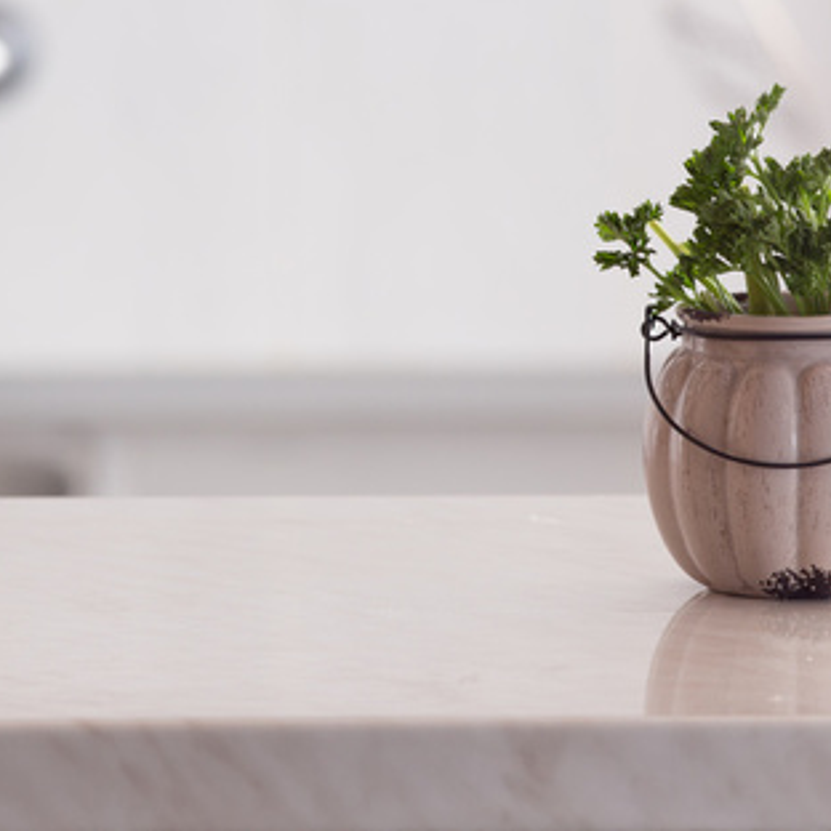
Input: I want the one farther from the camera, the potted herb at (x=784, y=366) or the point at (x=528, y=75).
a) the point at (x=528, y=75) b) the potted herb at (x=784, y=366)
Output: a) the point at (x=528, y=75)
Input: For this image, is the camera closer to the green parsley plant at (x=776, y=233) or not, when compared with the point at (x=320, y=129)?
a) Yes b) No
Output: a) Yes
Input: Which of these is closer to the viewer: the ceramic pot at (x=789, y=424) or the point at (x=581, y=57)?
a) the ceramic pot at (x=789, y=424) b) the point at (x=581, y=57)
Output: a) the ceramic pot at (x=789, y=424)
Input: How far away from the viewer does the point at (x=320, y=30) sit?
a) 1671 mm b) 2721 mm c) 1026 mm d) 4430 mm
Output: a) 1671 mm
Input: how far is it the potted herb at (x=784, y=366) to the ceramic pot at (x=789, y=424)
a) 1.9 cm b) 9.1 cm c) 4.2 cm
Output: a) 1.9 cm
